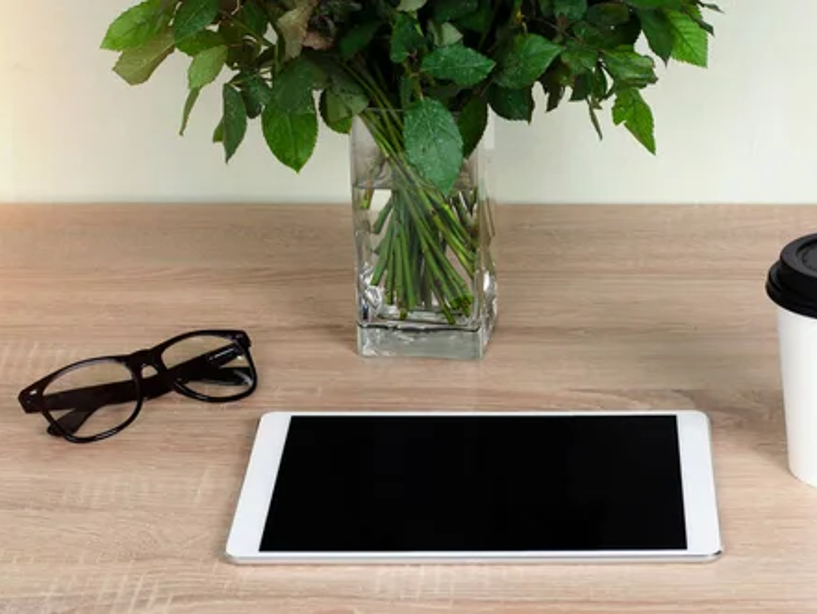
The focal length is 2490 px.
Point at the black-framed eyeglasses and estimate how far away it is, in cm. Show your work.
Position in the image: (130, 383)
Opposite edges: (26, 412), (251, 355)
Size in the image = √((251 - 26)² + (412 - 355)²) = 232 px
Real size ≈ 13.1 cm
Distance from the camera = focal length · real size / size in the image = 2490 · 13.1 / 232 = 140.6 cm
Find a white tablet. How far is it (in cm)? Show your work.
Position in the image: (478, 490)
Opposite edges: (241, 494), (712, 486)
Size in the image = √((712 - 241)² + (494 - 486)²) = 471 px
Real size ≈ 24.5 cm
Distance from the camera = focal length · real size / size in the image = 2490 · 24.5 / 471 = 129.5 cm
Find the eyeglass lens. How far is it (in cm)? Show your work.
Position in the image: (93, 397)
Opposite edges: (47, 409), (136, 386)
Size in the image = √((136 - 47)² + (409 - 386)²) = 92 px
Real size ≈ 5.1 cm
Distance from the camera = focal length · real size / size in the image = 2490 · 5.1 / 92 = 138.0 cm
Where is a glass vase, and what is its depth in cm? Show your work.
Position in the image: (419, 251)
Opposite edges: (386, 112), (445, 357)
Size in the image = √((445 - 386)² + (357 - 112)²) = 252 px
Real size ≈ 14.3 cm
Distance from the camera = focal length · real size / size in the image = 2490 · 14.3 / 252 = 141.3 cm
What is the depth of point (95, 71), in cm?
165.7
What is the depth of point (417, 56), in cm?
132.2
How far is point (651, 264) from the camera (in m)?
1.558
